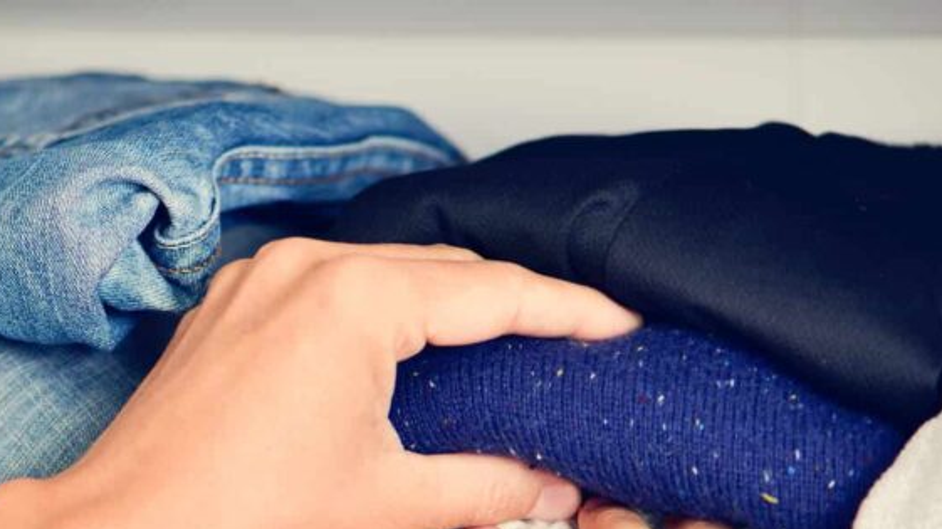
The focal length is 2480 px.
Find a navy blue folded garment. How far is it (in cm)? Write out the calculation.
Pixel: (655, 427)
Endpoints: (397, 378), (882, 472)
Span in pixels = √((882 − 397)² + (472 − 378)²) = 494 px
Actual span ≈ 18.9 cm
Depth = focal length × actual span / span in pixels = 2480 × 18.9 / 494 = 94.9 cm
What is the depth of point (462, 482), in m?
0.982
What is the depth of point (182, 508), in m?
0.968
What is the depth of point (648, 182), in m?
0.971
